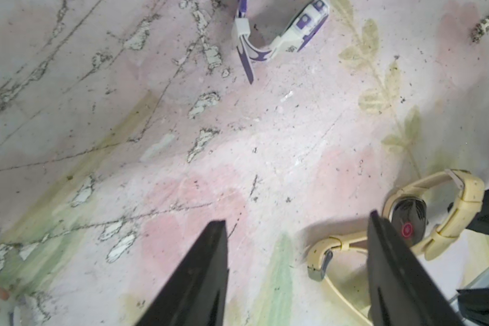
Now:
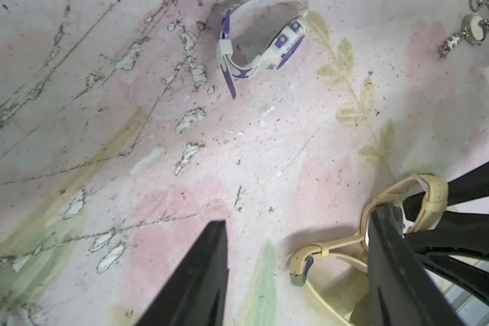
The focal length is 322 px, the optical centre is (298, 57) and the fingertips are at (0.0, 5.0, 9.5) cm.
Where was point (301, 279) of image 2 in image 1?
[320, 274]
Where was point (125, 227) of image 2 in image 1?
[136, 215]
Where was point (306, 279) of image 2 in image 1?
[324, 273]
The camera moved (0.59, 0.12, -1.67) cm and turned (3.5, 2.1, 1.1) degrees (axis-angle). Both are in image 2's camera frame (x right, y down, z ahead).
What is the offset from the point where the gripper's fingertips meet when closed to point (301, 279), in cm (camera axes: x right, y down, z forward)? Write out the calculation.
In image 1: (320, 274)
Lens distortion: small
With the camera's turn undone = (320, 274) rotated by (-3.5, -2.1, -1.1) degrees = (313, 303)
Shift in y = 303 − 279 = 24 px
Pixels from centre = 303 − 57 = 246 px
Depth = (focal length × move down − pixels from centre × move ahead) / shift = (322 × 0.12 − 246 × (-1.67)) / 24 = (38.64 − (-410.82)) / 24 = 449.46 / 24 = 18.7 cm
Right of the camera ≈ 0.2 cm
Down from the camera ≈ 12.1 cm
From the fingertips = (right, down, depth) − fingertips = (0.2, 12.1, 18.7) − (0.0, 5.0, 9.5) = (0.2, 7.1, 9.2) cm
Between the fingers? no
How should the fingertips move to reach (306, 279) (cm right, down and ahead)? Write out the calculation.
In image 1: (324, 273)
Lens distortion: small
With the camera's turn undone = (324, 273) rotated by (-3.5, -2.1, -1.1) degrees = (318, 302)
Shift in y = 302 − 279 = 23 px
Pixels from centre = 302 − 57 = 245 px
Depth = (focal length × move down − pixels from centre × move ahead) / shift = (322 × 0.12 − 245 × (-1.67)) / 23 = (38.64 − (-409.15)) / 23 = 447.79 / 23 = 19.5 cm
Right of the camera ≈ 0.5 cm
Down from the camera ≈ 12.6 cm
From the fingertips = (right, down, depth) − fingertips = (0.5, 12.6, 19.5) − (0.0, 5.0, 9.5) = (0.5, 7.6, 10.0) cm
Between the fingers? no
